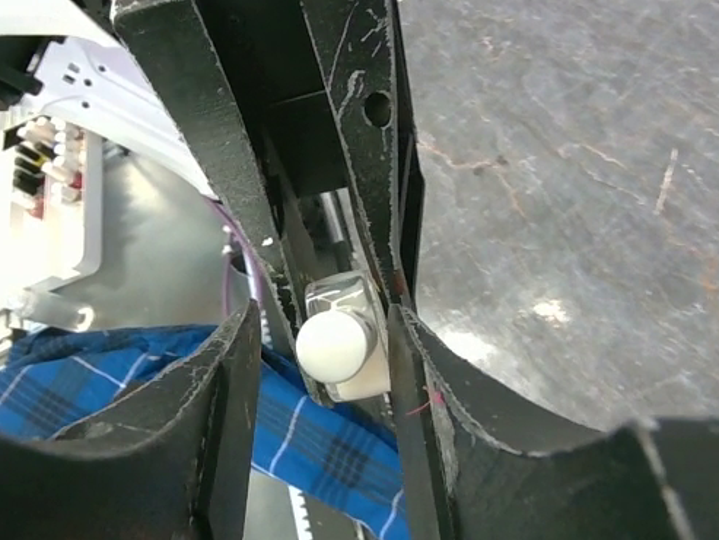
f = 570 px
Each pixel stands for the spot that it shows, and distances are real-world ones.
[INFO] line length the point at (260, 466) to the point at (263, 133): 45.8 cm
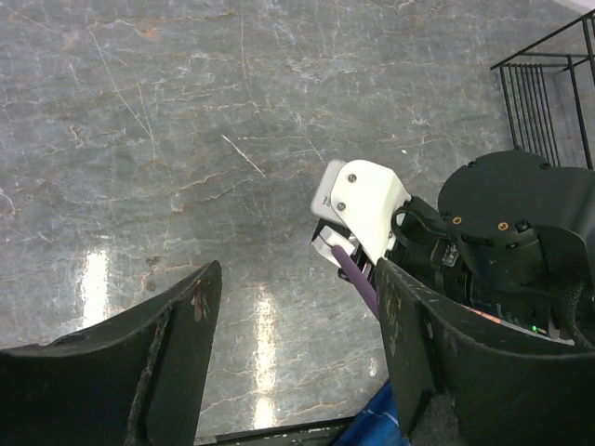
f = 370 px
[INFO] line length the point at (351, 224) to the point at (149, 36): 33.8 cm
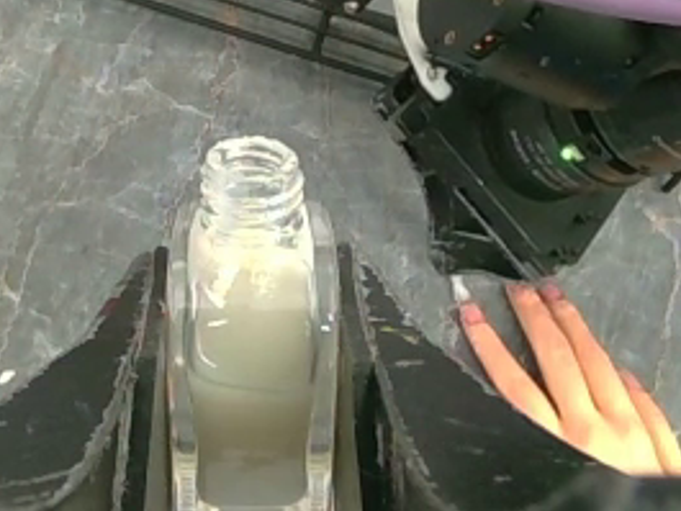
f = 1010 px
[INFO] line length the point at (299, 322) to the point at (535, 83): 19.8 cm
